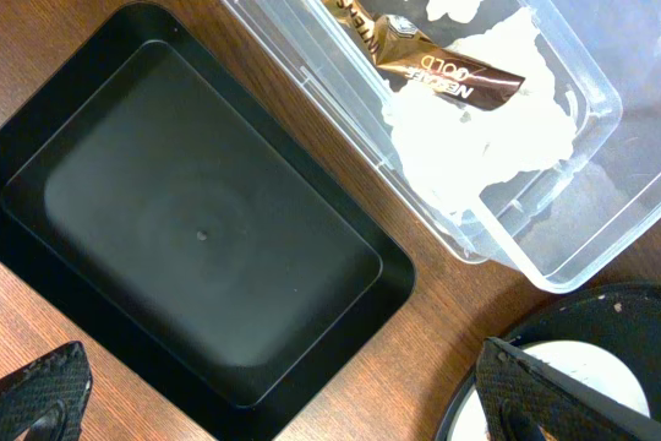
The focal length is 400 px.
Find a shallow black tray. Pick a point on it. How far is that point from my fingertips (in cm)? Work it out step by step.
Where the fingertips would meet: pixel (282, 362), depth ≈ 9.5 cm
Shallow black tray: pixel (142, 195), depth ≈ 29.1 cm
Ahead = object depth − fingertip depth = 29.1 − 9.5 = 19.6 cm
Right of the fingertips ≈ -10.5 cm
Down from the fingertips ≈ -5.3 cm
Distance = √(ahead² + right² + down²) = √(19.6² + (-10.5)² + (-5.3)²) = 22.9 cm
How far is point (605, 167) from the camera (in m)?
0.305
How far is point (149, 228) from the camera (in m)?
0.294
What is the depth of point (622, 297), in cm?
34.5
